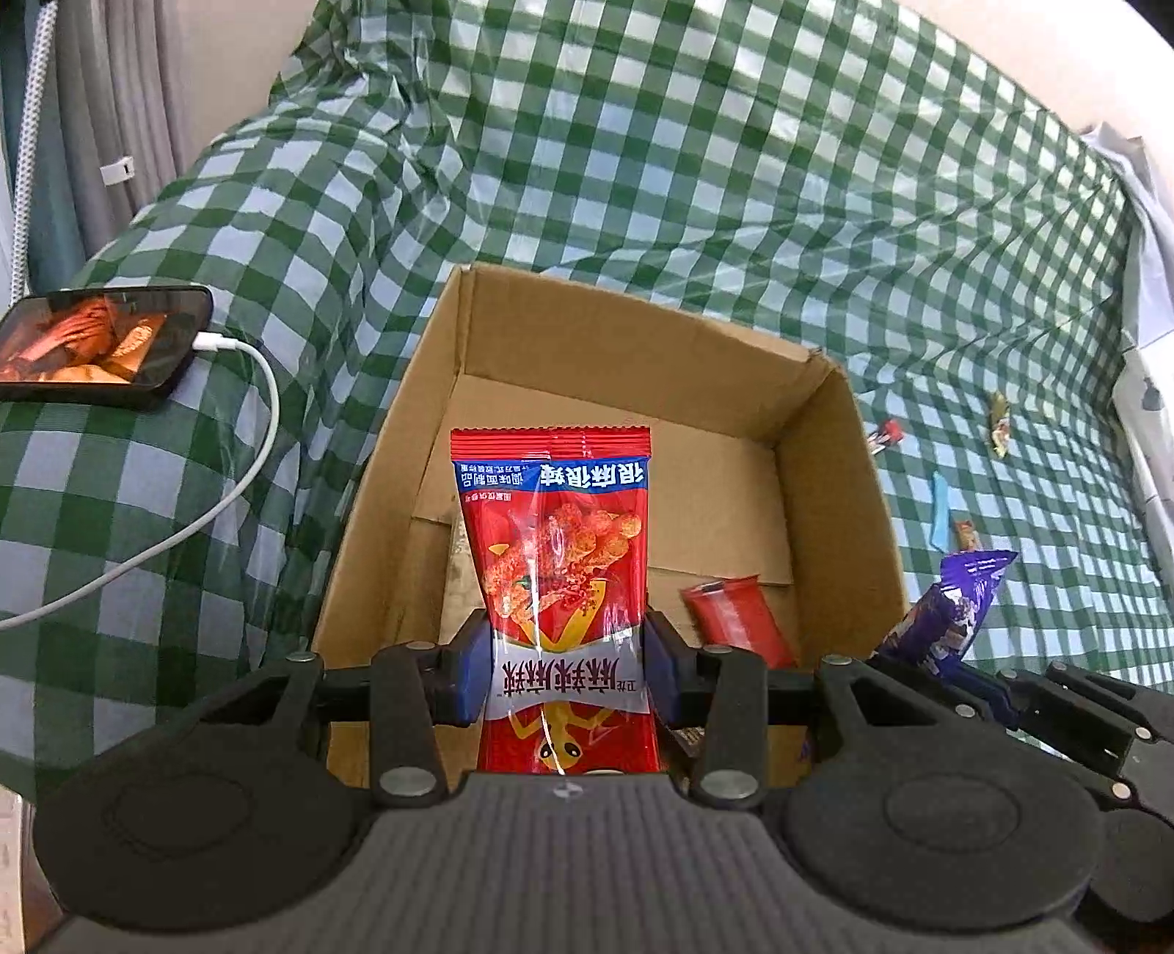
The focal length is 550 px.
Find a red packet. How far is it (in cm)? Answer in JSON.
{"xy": [561, 558], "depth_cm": 15.4}
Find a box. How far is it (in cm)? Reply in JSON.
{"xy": [836, 470], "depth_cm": 34.6}
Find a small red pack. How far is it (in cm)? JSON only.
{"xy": [737, 624], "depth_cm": 33.0}
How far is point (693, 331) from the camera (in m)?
0.359
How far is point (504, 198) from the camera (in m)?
0.541
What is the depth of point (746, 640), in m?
0.324
